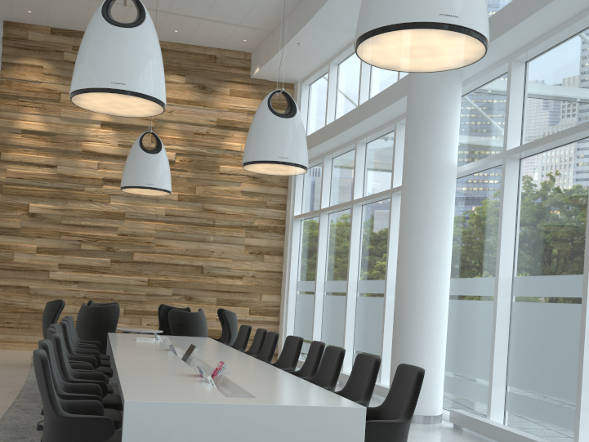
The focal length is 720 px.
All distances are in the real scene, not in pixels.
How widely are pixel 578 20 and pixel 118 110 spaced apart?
4.48 meters

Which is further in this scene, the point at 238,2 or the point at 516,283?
the point at 238,2

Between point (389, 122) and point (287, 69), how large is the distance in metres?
4.32

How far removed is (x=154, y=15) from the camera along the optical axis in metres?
14.4

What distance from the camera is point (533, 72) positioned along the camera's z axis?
827cm

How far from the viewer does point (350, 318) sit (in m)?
12.6

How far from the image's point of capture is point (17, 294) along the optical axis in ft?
47.9

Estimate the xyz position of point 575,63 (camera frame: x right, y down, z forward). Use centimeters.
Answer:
(279, -155, 751)

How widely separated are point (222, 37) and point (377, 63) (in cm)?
1063

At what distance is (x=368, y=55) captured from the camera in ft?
16.8

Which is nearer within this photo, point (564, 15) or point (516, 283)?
point (564, 15)

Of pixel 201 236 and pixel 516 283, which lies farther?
pixel 201 236

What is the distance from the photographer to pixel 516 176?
8302 millimetres

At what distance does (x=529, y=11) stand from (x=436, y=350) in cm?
385

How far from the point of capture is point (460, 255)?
9423 mm

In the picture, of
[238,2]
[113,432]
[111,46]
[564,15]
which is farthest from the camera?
[238,2]

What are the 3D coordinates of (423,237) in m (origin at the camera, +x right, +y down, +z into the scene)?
(1.55, 0.20, 8.78)

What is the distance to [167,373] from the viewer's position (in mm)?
5616

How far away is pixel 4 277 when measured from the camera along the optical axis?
1459 cm

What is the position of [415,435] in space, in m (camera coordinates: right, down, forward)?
(1.32, 2.33, 7.75)

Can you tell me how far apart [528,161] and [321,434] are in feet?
16.0

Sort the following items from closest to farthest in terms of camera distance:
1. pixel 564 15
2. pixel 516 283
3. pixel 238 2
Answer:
1. pixel 564 15
2. pixel 516 283
3. pixel 238 2

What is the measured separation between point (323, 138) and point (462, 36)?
880 cm
